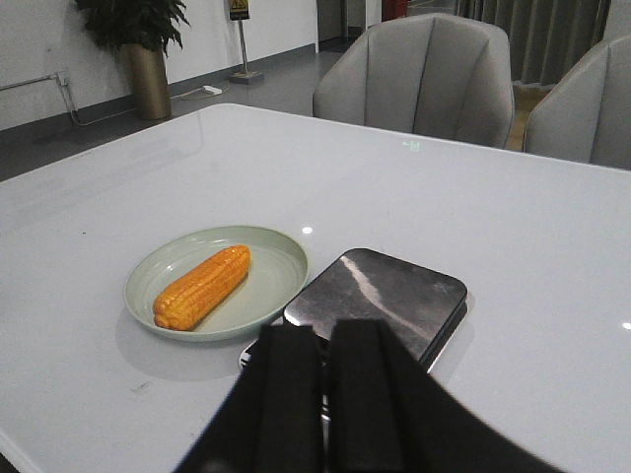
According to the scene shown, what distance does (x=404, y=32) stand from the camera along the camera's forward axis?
46.91 inches

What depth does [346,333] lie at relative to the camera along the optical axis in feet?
0.353

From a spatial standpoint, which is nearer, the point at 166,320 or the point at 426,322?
the point at 426,322

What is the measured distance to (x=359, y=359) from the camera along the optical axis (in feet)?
0.321

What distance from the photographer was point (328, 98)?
3.997ft

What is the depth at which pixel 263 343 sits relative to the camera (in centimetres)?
10.4

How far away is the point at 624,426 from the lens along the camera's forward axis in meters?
0.378

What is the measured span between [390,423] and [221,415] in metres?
0.028

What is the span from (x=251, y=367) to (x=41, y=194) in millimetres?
819

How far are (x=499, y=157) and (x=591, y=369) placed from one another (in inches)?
18.74

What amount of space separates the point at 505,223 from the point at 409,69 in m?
0.681

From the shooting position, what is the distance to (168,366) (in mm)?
455

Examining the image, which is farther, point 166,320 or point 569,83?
point 569,83

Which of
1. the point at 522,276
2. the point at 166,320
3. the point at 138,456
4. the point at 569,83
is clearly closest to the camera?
the point at 138,456

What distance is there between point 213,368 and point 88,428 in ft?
0.360

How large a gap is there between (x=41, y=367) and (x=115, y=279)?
13.8cm

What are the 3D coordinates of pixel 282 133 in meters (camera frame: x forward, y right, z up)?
(0.995, -0.062, 0.188)

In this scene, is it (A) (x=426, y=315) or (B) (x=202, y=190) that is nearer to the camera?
(A) (x=426, y=315)

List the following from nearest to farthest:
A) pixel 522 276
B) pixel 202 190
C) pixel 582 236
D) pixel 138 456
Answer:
pixel 138 456, pixel 522 276, pixel 582 236, pixel 202 190

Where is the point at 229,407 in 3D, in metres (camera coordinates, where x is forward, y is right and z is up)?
(0.082, -0.014, -0.030)

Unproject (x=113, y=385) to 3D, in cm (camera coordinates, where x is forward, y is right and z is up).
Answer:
(43.9, -17.8, -14.4)

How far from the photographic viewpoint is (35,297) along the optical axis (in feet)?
1.824

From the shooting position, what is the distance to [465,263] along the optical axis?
57.0 centimetres
